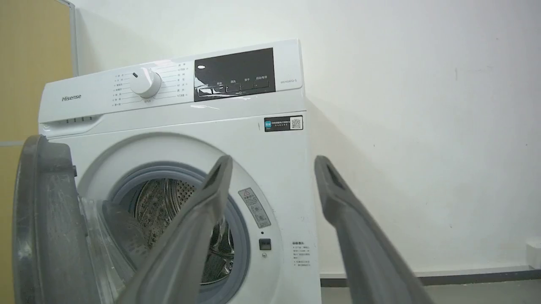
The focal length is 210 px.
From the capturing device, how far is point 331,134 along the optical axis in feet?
2.715

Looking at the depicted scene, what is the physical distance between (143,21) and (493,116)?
1.473m

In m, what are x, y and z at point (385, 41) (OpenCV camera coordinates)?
(0.434, -0.408, 0.764)

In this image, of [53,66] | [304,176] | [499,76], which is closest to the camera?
[304,176]

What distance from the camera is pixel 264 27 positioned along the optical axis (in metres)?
0.823

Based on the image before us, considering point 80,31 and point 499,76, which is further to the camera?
point 80,31

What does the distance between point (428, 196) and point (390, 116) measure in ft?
1.142

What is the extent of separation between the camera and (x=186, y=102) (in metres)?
0.388

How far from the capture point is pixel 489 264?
2.586 feet

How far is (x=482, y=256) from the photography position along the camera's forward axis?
790 mm

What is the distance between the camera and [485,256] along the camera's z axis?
2.584 feet

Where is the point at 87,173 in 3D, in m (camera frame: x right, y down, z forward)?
(-0.397, 0.052, 0.441)

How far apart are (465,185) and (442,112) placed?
298 millimetres

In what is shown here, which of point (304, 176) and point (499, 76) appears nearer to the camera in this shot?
point (304, 176)

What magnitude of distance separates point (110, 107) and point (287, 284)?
0.493 meters

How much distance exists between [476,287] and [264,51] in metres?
1.200

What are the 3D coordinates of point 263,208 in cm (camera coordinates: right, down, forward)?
(-1.1, 11.1, 39.2)

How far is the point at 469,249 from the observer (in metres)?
0.795

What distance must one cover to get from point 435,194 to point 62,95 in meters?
1.199

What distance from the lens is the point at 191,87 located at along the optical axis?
38.7 centimetres

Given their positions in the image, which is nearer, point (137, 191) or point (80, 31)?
point (137, 191)

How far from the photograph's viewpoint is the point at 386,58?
769 millimetres

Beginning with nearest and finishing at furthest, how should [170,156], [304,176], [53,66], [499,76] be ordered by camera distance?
[304,176], [170,156], [499,76], [53,66]
